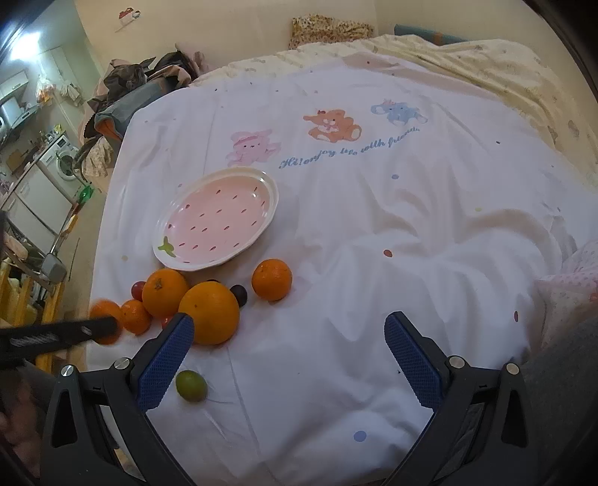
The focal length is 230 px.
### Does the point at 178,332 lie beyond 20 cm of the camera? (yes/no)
No

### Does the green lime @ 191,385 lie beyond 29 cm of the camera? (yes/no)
No

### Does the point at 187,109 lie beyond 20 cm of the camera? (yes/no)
Yes

